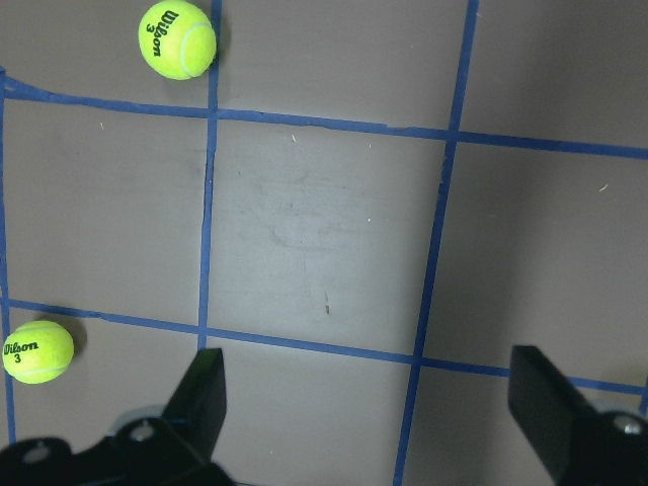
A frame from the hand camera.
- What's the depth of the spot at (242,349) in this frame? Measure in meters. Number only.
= 0.529
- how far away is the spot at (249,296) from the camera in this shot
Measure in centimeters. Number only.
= 51.4
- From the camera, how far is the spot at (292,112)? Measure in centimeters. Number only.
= 46.7
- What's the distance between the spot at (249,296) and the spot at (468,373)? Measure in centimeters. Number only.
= 24.9
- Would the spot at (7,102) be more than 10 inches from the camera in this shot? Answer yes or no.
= yes
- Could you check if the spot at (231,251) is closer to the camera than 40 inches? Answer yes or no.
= yes
